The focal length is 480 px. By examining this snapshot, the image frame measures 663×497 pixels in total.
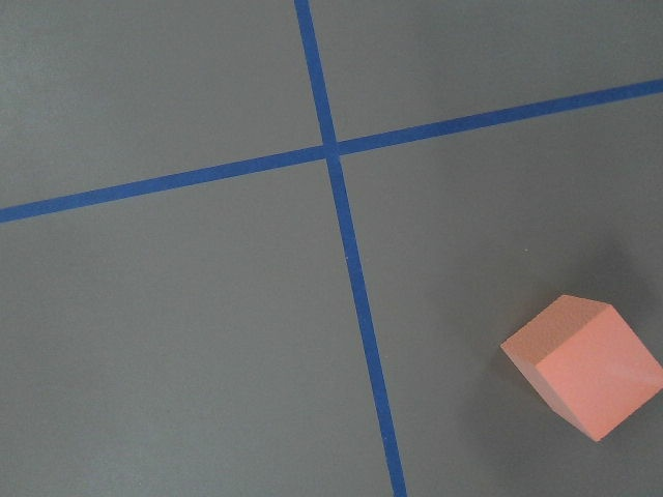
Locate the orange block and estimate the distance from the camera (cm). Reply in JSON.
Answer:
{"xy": [582, 367], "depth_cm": 29.6}

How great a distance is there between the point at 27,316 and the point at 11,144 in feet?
0.412

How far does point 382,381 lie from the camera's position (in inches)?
13.98

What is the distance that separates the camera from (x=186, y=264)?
0.351 meters

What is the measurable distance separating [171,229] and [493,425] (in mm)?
278

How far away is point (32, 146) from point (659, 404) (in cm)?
50.0

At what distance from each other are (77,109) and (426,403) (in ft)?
1.093

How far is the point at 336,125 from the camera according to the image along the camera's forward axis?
35.0cm

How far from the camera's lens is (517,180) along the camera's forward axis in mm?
352

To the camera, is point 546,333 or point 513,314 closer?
point 546,333

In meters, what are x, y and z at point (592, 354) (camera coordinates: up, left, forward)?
(-0.064, -0.161, 0.296)

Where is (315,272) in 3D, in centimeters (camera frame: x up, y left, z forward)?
(-1.6, 1.2, 35.2)

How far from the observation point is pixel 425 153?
35.1 centimetres

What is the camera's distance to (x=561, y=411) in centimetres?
32.1

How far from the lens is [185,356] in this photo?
1.157 feet

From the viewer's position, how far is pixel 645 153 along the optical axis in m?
0.353
